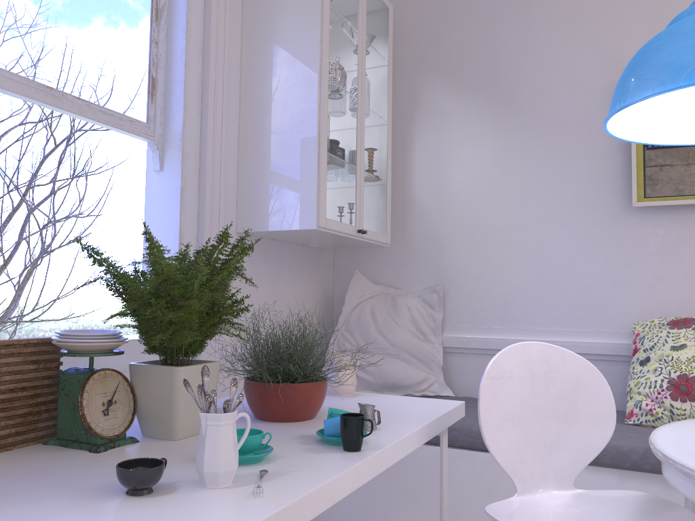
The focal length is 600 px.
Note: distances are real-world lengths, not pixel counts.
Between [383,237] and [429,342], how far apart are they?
0.59 metres

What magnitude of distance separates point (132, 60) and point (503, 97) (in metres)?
1.80

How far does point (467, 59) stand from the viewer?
317 centimetres

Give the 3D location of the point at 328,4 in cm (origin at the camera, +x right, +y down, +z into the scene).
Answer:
(-8, -107, 252)

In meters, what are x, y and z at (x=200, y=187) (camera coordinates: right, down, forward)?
(-0.59, -0.29, 2.41)

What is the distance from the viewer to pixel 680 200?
2647 mm

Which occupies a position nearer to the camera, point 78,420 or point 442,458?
point 78,420

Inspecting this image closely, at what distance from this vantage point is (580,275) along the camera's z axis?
2.86 meters

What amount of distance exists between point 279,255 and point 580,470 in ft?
5.53

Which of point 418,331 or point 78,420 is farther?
point 418,331

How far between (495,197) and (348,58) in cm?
102

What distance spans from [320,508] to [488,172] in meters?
2.33

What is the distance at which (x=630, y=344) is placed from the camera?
8.97 ft

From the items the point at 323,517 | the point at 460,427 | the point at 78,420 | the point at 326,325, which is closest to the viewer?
the point at 78,420

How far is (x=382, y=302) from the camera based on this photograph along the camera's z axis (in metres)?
3.17

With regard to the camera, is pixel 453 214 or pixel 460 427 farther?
pixel 453 214

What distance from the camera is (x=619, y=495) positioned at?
1.61 m

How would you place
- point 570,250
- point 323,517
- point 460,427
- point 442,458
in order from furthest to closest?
point 570,250 → point 323,517 → point 460,427 → point 442,458

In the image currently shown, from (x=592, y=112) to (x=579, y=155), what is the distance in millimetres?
215

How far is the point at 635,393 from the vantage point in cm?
237

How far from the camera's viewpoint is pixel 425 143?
10.6 feet

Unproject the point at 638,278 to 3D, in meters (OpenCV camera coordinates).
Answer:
(1.33, 0.08, 2.76)

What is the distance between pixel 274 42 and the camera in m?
2.56
